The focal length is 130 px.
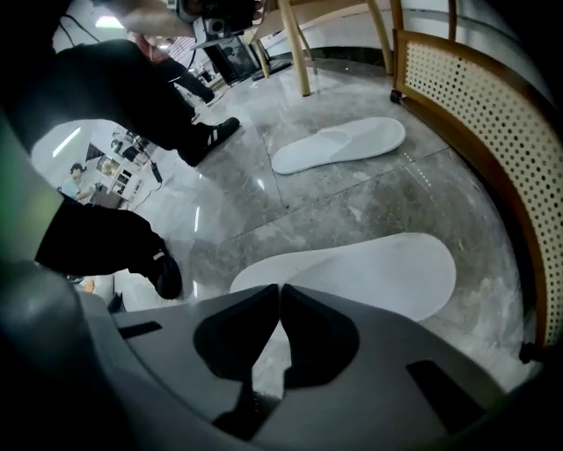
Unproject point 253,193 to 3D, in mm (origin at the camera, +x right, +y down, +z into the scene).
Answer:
(-60, -61, 271)

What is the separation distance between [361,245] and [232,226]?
230mm

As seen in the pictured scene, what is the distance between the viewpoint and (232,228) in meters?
0.260

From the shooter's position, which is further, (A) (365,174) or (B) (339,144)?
(B) (339,144)

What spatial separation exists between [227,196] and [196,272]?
0.623ft

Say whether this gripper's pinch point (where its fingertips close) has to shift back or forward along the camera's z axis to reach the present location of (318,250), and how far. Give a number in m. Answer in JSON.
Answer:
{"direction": "forward", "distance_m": 0.074}

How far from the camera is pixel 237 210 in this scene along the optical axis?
0.272 m

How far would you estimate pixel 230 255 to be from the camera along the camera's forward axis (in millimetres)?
239

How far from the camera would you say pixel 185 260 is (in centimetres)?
28.9

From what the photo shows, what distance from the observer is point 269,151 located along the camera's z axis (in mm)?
303

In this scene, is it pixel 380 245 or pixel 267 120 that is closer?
pixel 380 245

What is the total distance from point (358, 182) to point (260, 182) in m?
0.188

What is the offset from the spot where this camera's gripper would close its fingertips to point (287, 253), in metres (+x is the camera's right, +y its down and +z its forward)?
(0.014, -0.006, 0.092)

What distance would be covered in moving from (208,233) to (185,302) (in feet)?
0.578

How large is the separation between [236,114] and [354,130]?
60.3cm

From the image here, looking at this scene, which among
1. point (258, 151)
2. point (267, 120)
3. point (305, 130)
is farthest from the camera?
point (267, 120)

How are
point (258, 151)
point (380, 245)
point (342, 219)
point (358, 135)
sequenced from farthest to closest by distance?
1. point (258, 151)
2. point (358, 135)
3. point (342, 219)
4. point (380, 245)

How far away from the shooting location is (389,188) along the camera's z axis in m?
0.168

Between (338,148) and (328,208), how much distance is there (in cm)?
12.7

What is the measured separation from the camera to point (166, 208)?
0.451 meters

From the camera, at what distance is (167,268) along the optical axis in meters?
0.260

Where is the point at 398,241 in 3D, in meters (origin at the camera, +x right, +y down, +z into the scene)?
(0.150, 0.025, 0.140)

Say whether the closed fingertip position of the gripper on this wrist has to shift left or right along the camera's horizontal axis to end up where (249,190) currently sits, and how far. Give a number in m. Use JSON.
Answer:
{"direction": "left", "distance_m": 0.065}

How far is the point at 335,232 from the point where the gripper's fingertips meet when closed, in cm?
11.8

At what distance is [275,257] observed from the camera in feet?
0.662

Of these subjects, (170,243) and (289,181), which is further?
(170,243)

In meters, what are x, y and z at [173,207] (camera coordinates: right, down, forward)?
(-0.410, -0.057, 0.419)
